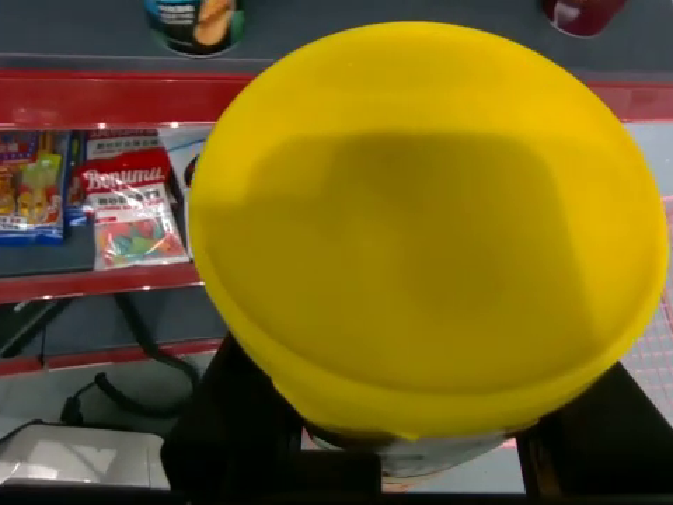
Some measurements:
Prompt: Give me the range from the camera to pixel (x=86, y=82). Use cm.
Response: 31.6cm

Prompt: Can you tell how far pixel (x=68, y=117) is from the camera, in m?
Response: 0.331m

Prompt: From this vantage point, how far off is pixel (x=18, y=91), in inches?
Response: 12.4in

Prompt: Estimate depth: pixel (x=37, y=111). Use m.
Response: 0.326m

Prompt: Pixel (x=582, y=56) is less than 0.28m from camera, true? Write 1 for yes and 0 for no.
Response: 0

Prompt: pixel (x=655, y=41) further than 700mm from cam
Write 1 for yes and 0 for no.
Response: 0

